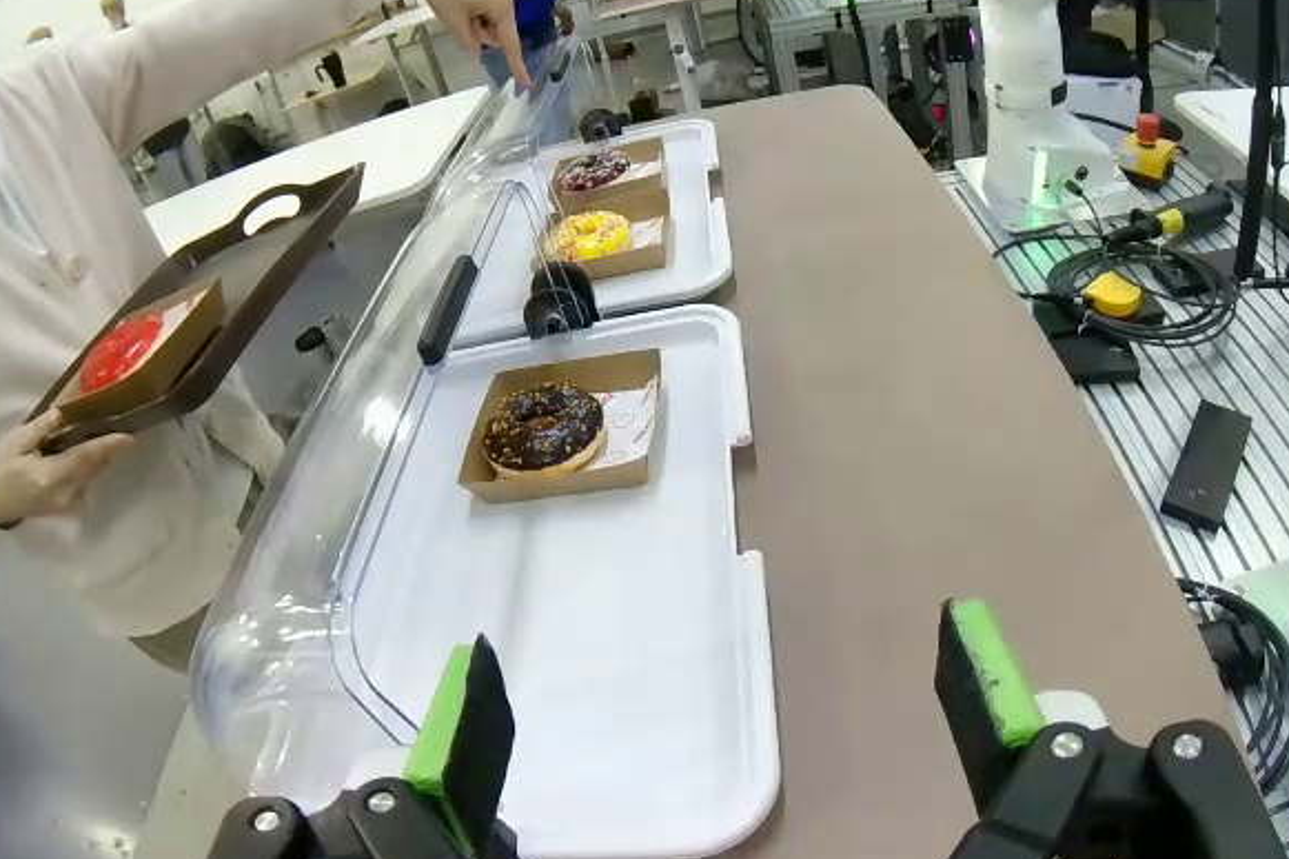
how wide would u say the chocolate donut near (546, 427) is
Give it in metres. 0.089m.
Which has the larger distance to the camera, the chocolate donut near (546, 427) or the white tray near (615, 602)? The chocolate donut.
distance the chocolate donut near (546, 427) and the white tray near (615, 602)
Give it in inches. 6.2in.
